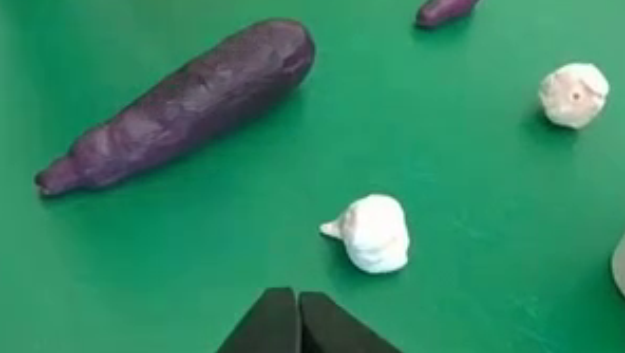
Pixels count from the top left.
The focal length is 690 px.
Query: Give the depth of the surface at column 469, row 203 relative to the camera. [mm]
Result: 357
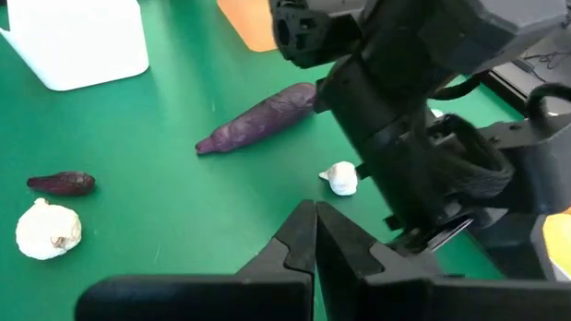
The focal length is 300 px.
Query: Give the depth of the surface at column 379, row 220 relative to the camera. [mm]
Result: 306
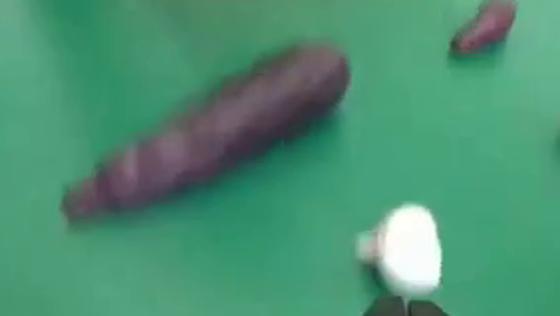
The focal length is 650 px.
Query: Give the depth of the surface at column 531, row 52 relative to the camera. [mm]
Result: 417
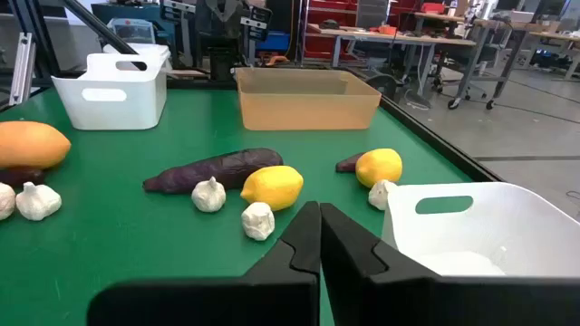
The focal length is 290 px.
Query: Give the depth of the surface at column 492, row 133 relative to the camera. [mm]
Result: 2523
